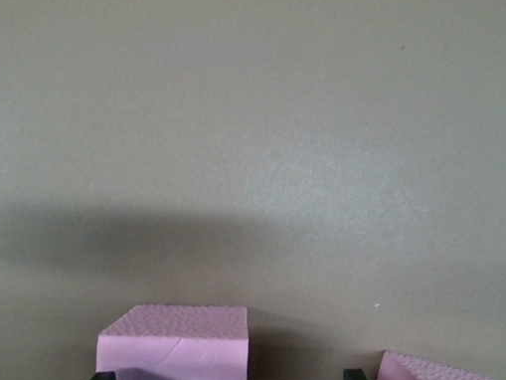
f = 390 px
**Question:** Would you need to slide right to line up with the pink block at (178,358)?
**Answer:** No

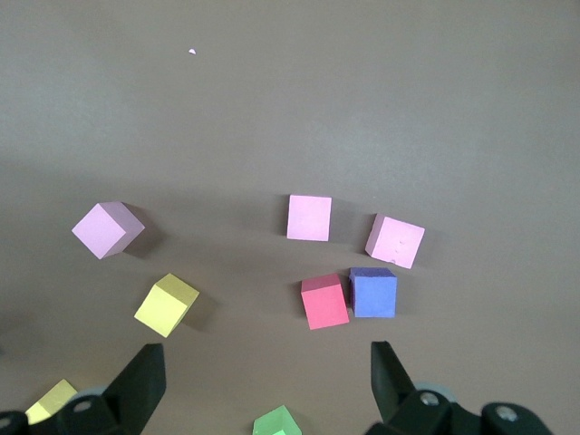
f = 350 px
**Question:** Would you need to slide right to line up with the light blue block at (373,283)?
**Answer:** Yes

